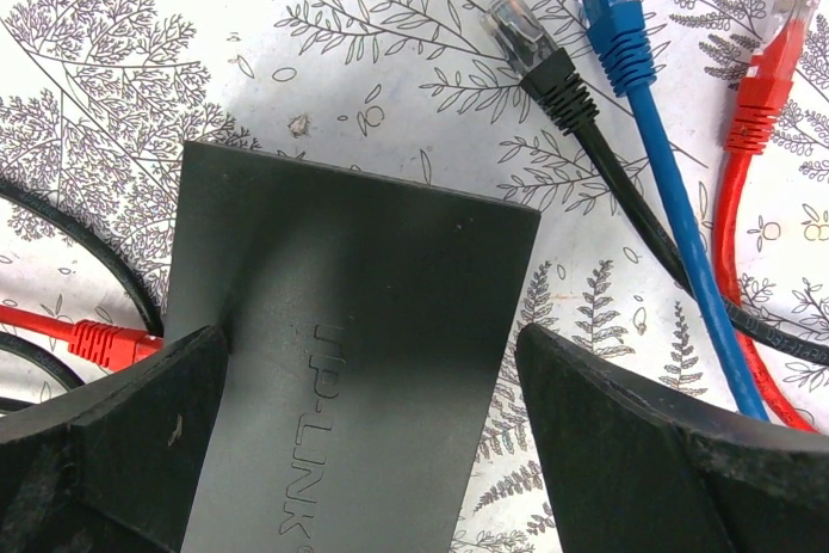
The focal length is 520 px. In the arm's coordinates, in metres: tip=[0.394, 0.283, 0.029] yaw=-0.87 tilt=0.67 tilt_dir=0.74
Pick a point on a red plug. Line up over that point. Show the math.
Red plug: at (763, 93)
Going straight down, the gripper lands at: (370, 335)
Offset right in the image ≈ 0.111 m
Offset up in the image ≈ 0.067 m
Image right, in the arm's axes = (cos(yaw), sin(yaw)) = (cos(-0.87), sin(-0.87)) = (0.645, -0.764)
Image up, in the arm's axes = (-sin(yaw), cos(yaw)) = (0.764, 0.645)
Move = offset right · image right + offset up · image up = 0.111 · (0.645, -0.764) + 0.067 · (0.764, 0.645) = (0.123, -0.042) m
Target = tip + move = (0.394, 0.283) + (0.123, -0.042) = (0.517, 0.241) m
Length of the move = √(0.123² + (-0.042)²) = 0.130 m
Lined up before moving (within 0.02 m)? 0.130 ≥ 0.02, so no
